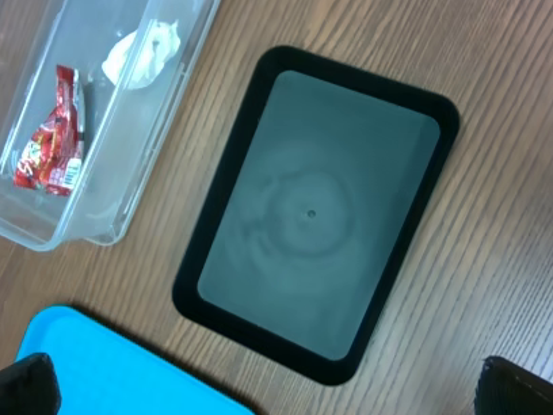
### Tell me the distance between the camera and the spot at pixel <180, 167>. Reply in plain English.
It's about 462 millimeters away.

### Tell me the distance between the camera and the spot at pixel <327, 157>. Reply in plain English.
It's about 428 millimeters away.

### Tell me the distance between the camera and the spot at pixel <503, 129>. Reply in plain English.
It's about 398 millimeters away.

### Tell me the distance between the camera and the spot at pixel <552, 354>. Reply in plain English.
It's about 388 millimeters away.

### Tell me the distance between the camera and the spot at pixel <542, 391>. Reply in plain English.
It's about 75 millimeters away.

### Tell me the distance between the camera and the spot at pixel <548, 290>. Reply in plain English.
It's about 389 millimeters away.

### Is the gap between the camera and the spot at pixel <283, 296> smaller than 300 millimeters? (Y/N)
N

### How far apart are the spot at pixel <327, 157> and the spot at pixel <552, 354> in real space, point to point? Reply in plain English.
~266 millimeters

